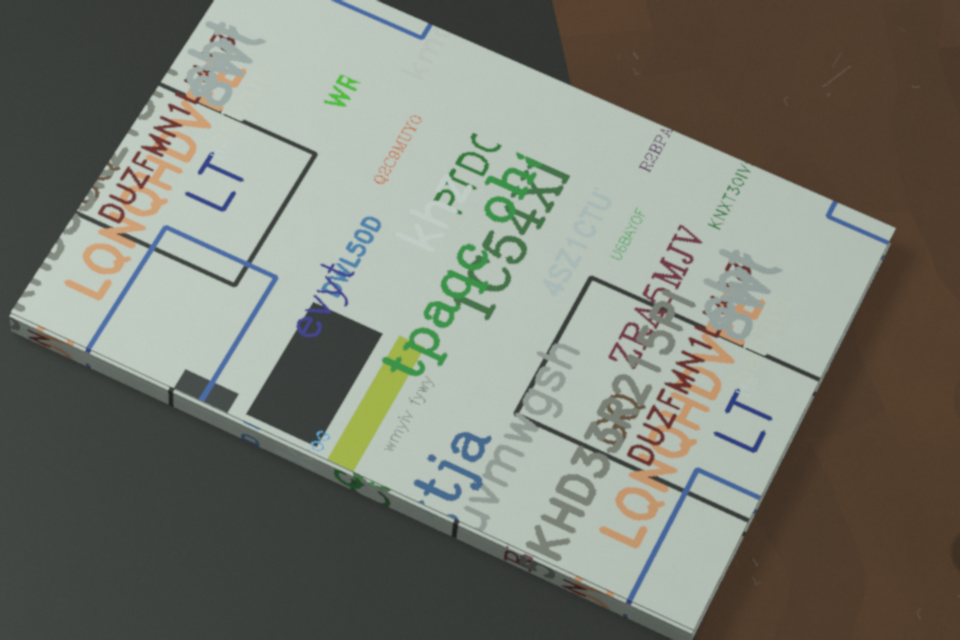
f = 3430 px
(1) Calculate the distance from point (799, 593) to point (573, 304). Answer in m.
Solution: 0.119
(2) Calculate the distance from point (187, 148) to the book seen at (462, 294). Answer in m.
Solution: 0.104
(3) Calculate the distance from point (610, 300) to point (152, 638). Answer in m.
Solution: 0.185
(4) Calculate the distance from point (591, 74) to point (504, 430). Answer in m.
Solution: 0.146
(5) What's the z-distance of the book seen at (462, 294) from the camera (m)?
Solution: 1.102
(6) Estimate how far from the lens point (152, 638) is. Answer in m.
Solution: 1.048
